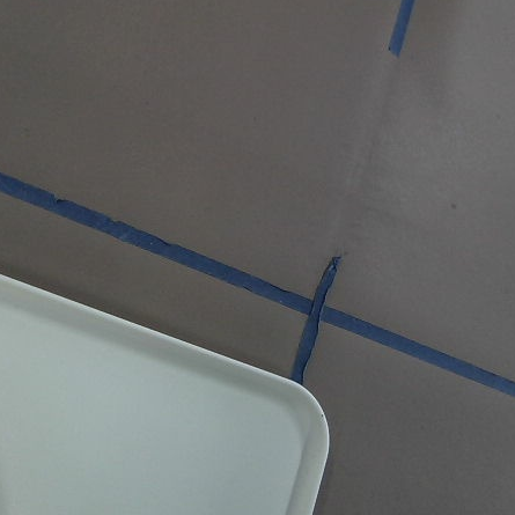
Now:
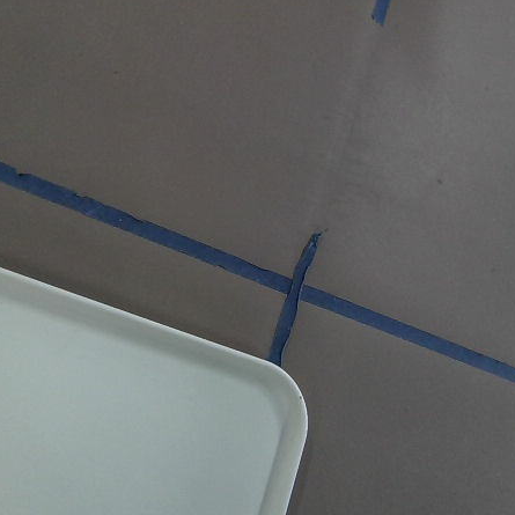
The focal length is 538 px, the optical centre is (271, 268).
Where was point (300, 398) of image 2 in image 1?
[321, 416]
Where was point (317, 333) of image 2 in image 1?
[337, 353]
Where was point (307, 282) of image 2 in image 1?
[327, 304]
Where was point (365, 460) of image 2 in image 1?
[383, 476]
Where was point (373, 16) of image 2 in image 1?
[389, 48]
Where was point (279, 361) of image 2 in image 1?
[301, 380]
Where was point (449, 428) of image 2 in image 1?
[464, 446]
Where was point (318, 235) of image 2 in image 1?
[338, 258]
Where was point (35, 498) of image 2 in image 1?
[70, 510]
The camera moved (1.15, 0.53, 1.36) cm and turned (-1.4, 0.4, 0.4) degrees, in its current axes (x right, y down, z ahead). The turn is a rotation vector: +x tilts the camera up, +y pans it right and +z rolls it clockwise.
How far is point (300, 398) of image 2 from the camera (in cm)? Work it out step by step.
In image 1: (321, 416)
Lens distortion: small
With the camera's turn undone = (321, 416) rotated by (1.4, -0.4, -0.4) degrees = (318, 402)
Disparity in x = 318 − 300 = 18 px
Pixels from centre = 318 − 271 = 47 px
Depth = (focal length × move right − pixels from centre × move ahead) / disparity = (538 × 1.15 − 47 × 1.36) / 18 = (618.7 − 63.92) / 18 = 554.78 / 18 = 30.8 cm
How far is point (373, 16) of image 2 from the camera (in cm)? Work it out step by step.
In image 1: (389, 48)
Lens distortion: small
With the camera's turn undone = (389, 48) rotated by (1.4, -0.4, -0.4) degrees = (385, 32)
Disparity in y = 32 − 16 = 16 px
Pixels from centre = 32 − 268 = -236 px
Depth = (focal length × move down − pixels from centre × move ahead) / disparity = (538 × 0.53 − (-236) × 1.36) / 16 = (285.14 − (-320.96)) / 16 = 606.1 / 16 = 37.9 cm
